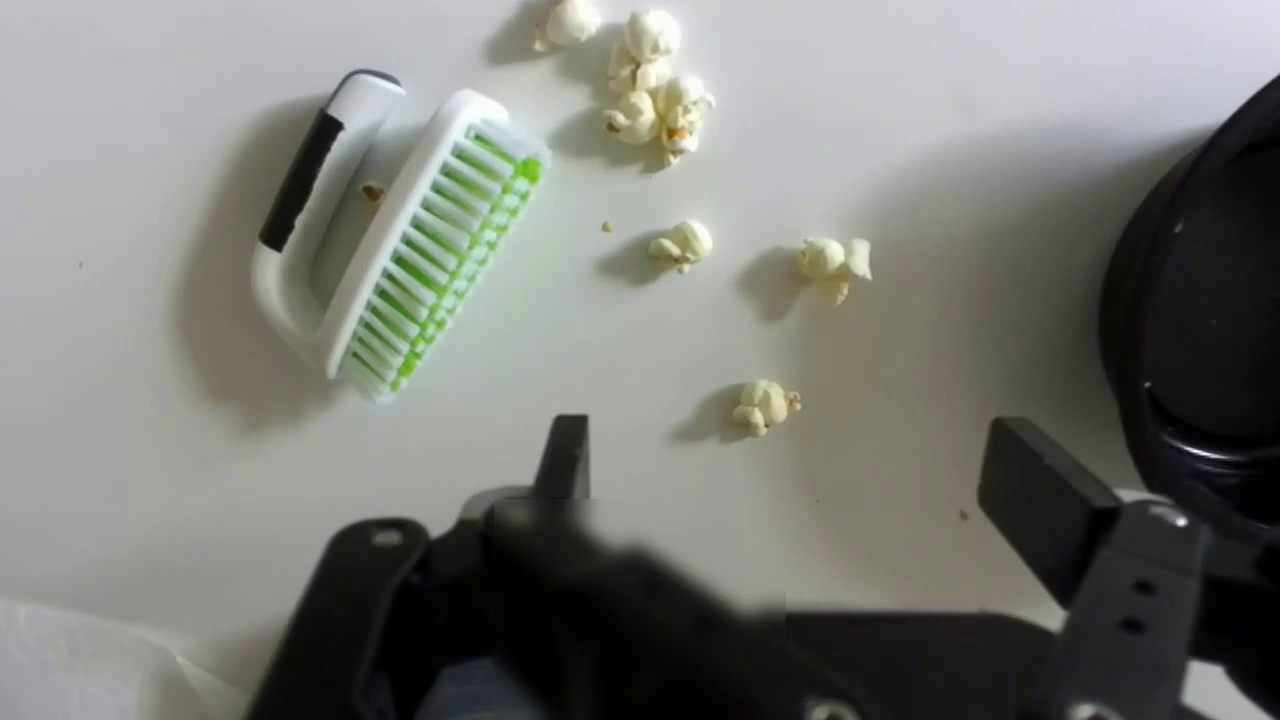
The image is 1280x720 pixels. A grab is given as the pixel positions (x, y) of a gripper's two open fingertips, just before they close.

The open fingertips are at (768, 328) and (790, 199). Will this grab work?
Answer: No

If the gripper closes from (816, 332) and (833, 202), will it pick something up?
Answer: Yes

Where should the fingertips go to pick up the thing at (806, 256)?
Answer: [[799, 322], [854, 202]]

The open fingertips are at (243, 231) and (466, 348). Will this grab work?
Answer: Yes

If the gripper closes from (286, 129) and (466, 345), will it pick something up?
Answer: Yes

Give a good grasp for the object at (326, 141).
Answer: [[269, 144], [509, 296]]

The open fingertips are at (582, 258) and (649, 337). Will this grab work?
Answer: No

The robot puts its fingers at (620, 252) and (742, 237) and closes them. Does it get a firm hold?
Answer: No

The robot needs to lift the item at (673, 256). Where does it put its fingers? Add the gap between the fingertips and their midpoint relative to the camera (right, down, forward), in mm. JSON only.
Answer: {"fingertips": [[647, 203], [713, 286]], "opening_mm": 37, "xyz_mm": [13, -41, 258]}

